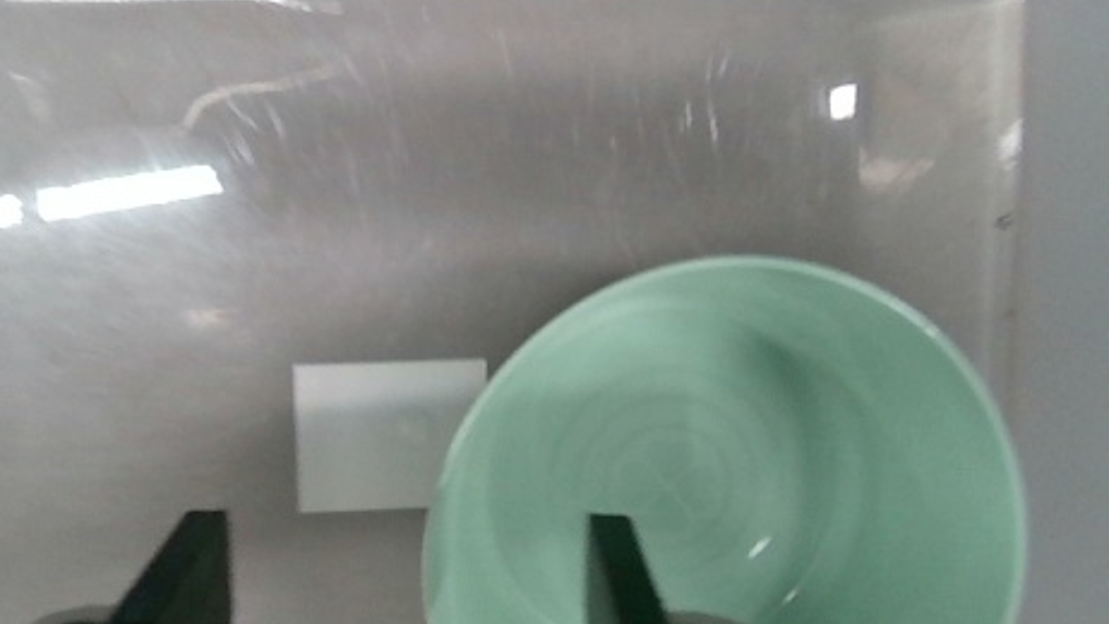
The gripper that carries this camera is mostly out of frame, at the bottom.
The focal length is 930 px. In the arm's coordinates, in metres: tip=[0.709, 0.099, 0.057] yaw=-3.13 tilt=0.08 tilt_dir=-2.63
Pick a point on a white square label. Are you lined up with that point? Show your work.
White square label: at (385, 433)
Spot straight below the gripper: (403, 494)
Error right in the image ~ -0.005 m
Error up in the image ~ 0.016 m
Image right, in the arm's axes = (cos(yaw), sin(yaw)) = (cos(-3.13), sin(-3.13)) = (-1.000, -0.012)
Image up, in the arm's axes = (-sin(yaw), cos(yaw)) = (0.012, -1.000)
Move = error right * image right + error up * image up = -0.005 * (-1.000, -0.012) + 0.016 * (0.012, -1.000) = (0.005, -0.016) m
New position = tip + move = (0.709, 0.099) + (0.005, -0.016) = (0.714, 0.083) m
Length of the move = sqrt(0.005**2 + (-0.016)**2) = 0.017 m
Lined up (within 0.02 m)? 0.017 < 0.02, so yes
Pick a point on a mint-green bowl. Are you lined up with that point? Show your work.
Mint-green bowl: at (745, 495)
Spot straight below the gripper: (403, 494)
Error right in the image ~ 0.083 m
Error up in the image ~ -0.004 m
Image right, in the arm's axes = (cos(yaw), sin(yaw)) = (cos(-3.13), sin(-3.13)) = (-1.000, -0.012)
Image up, in the arm's axes = (-sin(yaw), cos(yaw)) = (0.012, -1.000)
Move = error right * image right + error up * image up = 0.083 * (-1.000, -0.012) + (-0.004) * (0.012, -1.000) = (-0.083, 0.003) m
New position = tip + move = (0.709, 0.099) + (-0.083, 0.003) = (0.626, 0.102) m
Length of the move = sqrt((-0.083)**2 + 0.003**2) = 0.083 m
Lined up (within 0.02 m)? 0.083 >= 0.02, so no
